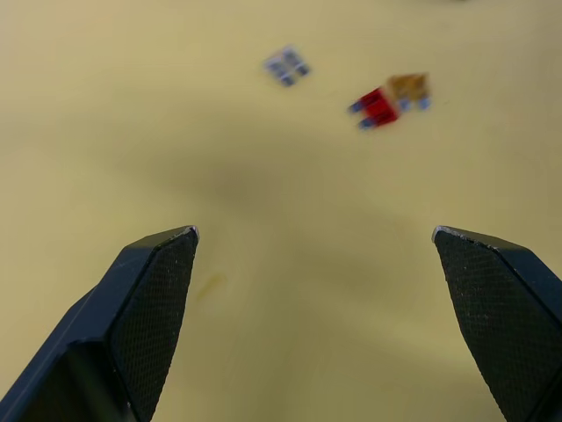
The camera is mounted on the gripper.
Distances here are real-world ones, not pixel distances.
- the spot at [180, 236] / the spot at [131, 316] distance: 3 centimetres
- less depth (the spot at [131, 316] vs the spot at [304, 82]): The spot at [131, 316]
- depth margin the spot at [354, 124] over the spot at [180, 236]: 8 centimetres
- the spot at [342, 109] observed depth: 17 centimetres
